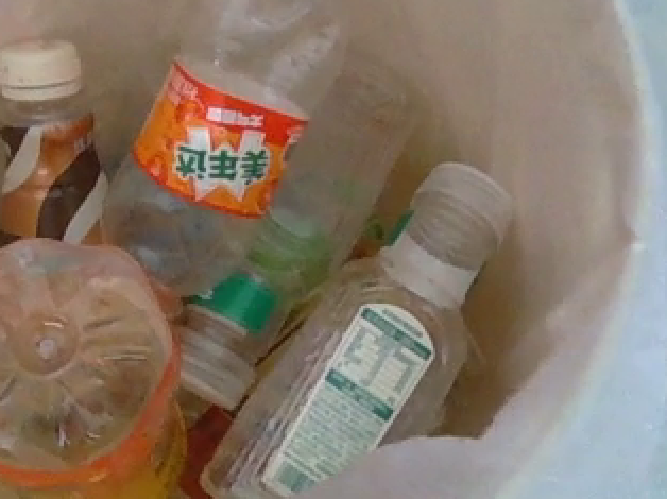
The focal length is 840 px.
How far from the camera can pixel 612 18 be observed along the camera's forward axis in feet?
0.696

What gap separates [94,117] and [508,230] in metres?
0.185

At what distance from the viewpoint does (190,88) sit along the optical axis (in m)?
0.290

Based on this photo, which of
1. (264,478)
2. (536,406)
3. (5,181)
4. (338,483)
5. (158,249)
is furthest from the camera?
(5,181)

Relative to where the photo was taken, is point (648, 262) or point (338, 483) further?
point (338, 483)

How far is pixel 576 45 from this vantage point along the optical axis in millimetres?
232

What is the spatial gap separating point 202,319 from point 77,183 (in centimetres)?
7.5

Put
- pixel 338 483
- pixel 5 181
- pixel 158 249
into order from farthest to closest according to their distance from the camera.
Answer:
pixel 5 181, pixel 158 249, pixel 338 483

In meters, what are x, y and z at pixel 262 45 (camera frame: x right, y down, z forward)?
(-0.025, -0.072, 0.289)

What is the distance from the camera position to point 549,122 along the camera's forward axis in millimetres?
266

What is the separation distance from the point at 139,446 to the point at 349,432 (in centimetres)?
9.3

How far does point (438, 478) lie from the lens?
183mm

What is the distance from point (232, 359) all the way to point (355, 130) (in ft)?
0.393

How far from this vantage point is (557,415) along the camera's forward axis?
0.178 meters

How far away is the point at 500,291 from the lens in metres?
0.331

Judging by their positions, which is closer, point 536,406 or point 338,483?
point 536,406

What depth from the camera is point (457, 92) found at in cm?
33.0

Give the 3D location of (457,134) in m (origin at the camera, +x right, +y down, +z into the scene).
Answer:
(0.053, -0.049, 0.353)

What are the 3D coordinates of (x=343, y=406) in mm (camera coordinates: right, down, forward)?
(3, 54, 295)

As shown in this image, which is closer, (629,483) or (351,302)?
(629,483)

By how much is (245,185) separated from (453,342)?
96 mm

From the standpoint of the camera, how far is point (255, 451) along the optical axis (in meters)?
0.291

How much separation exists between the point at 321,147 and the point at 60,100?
0.120 metres
